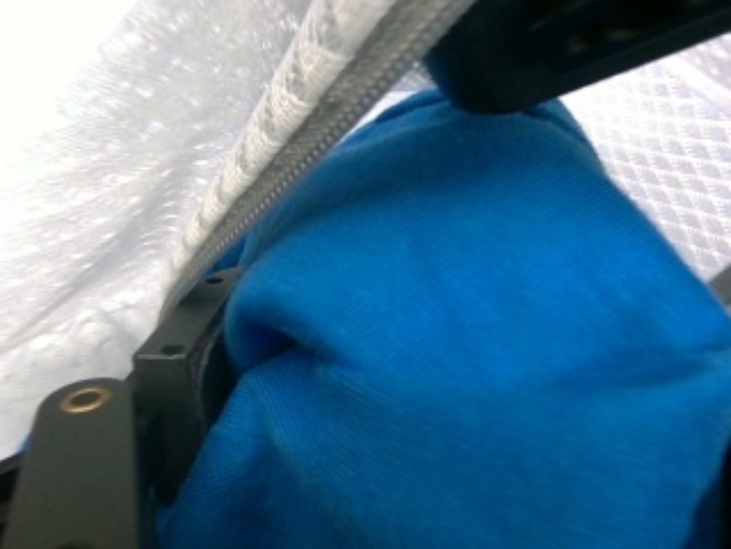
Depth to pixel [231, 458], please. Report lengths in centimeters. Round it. Estimated at 7 cm.
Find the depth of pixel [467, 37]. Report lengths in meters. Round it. The camera is 0.07 m from pixel [467, 37].
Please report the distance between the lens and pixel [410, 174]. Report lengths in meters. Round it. 0.08 m or so.
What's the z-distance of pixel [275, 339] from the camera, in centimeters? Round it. 8 cm from the camera.
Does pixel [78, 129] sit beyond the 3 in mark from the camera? yes
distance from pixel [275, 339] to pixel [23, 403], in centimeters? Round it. I'd say 12 cm.
